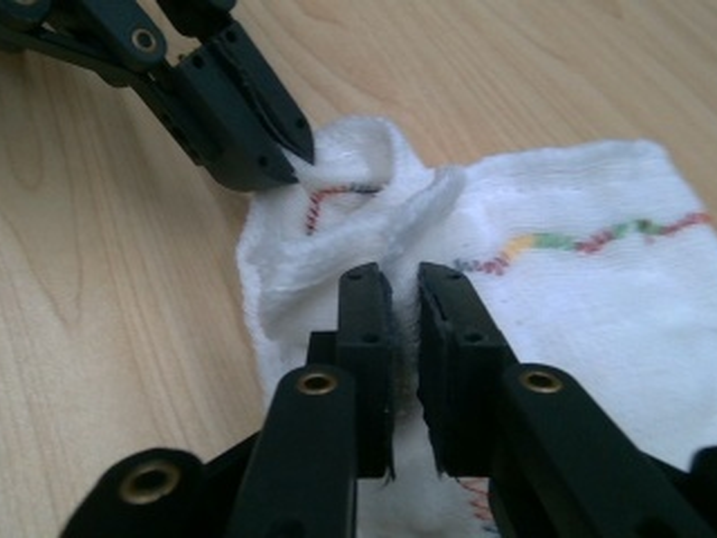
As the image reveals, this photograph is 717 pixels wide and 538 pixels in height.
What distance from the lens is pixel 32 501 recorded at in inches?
4.29

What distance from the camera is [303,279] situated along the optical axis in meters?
0.113

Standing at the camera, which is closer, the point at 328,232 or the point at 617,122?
the point at 328,232

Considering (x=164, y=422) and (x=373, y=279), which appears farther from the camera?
(x=164, y=422)

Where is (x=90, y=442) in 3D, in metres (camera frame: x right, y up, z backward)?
(-0.064, -0.042, -0.117)

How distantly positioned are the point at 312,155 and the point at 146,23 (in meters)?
0.051

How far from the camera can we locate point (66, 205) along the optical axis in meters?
0.146

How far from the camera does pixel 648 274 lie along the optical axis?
16.8 centimetres

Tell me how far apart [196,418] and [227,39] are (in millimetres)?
95

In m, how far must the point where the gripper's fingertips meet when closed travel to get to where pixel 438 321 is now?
0.030

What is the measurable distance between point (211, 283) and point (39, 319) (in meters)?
0.045

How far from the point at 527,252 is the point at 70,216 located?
143 mm

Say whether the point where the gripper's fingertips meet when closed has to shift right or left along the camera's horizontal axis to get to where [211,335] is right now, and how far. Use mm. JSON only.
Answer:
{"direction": "left", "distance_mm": 50}

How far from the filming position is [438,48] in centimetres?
21.8

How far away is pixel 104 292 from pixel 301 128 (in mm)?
71

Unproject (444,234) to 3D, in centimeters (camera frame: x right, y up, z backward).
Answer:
(2.5, 1.0, -14.1)

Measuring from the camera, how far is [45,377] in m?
0.122

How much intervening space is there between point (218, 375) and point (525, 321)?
3.50 inches

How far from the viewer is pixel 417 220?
0.122 m

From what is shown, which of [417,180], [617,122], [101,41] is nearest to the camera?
[101,41]

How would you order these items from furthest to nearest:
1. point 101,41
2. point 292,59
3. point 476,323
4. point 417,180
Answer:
1. point 292,59
2. point 417,180
3. point 101,41
4. point 476,323

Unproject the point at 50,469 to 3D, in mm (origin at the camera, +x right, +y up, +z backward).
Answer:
(-71, -47, -112)

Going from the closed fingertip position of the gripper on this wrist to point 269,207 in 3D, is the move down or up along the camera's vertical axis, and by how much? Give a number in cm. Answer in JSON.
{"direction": "up", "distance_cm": 2.4}

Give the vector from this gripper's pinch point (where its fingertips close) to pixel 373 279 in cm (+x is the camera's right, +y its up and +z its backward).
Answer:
(-0.6, 0.5, 1.9)

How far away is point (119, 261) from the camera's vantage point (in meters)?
0.141

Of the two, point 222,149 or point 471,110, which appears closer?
point 222,149

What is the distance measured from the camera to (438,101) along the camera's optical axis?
0.657ft
